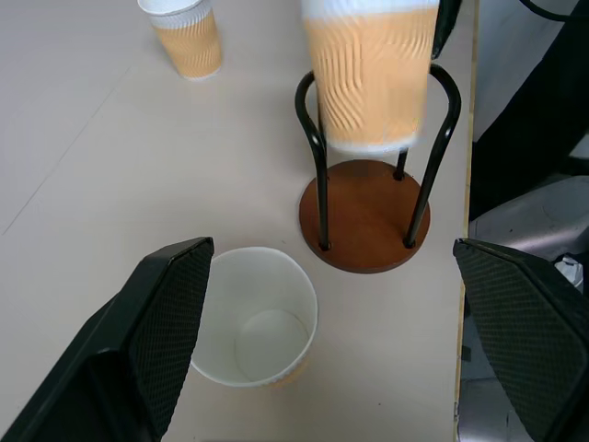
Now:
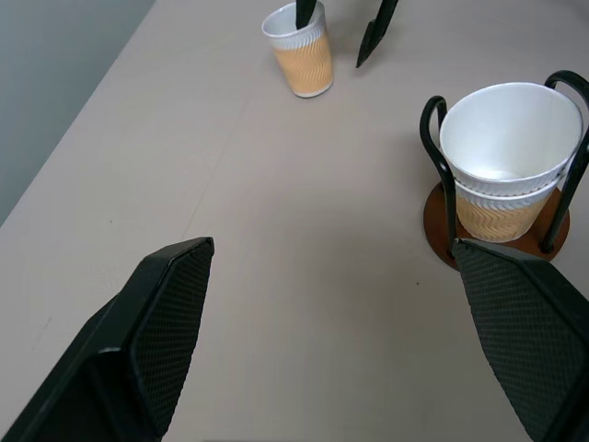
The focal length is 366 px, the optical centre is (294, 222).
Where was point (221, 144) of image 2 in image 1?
[86, 118]
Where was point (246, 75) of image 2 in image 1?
[127, 50]
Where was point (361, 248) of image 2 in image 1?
[233, 238]
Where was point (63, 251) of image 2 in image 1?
out of view
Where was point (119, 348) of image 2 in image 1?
on the gripper
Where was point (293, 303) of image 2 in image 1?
hidden
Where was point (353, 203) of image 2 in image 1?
[230, 191]
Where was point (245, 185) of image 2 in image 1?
[109, 165]
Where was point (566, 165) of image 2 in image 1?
[428, 153]
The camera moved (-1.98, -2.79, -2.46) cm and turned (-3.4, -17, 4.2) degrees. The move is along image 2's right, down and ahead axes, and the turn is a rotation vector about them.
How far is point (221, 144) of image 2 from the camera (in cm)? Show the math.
In image 1: (86, 118)
Lens distortion: small
With the camera's turn undone = (86, 118) rotated by (3.4, 17, -4.2) degrees = (203, 118)
Disparity in y = 118 − 144 = -26 px
Pixels from centre = 118 − 222 = -104 px
Depth = (focal length × move down − pixels from centre × move ahead) / disparity = (366 × (-2.79) − (-104) × (-2.46)) / (-26) = (-1021.14 − 255.84) / (-26) = -1276.98 / (-26) = 49.1 cm
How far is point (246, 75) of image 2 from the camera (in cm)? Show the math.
In image 1: (127, 50)
Lens distortion: small
With the camera's turn undone = (127, 50) rotated by (3.4, 17, -4.2) degrees = (231, 48)
Disparity in y = 48 − 75 = -27 px
Pixels from centre = 48 − 222 = -174 px
Depth = (focal length × move down − pixels from centre × move ahead) / disparity = (366 × (-2.79) − (-174) × (-2.46)) / (-27) = (-1021.14 − 428.04) / (-27) = -1449.18 / (-27) = 53.7 cm
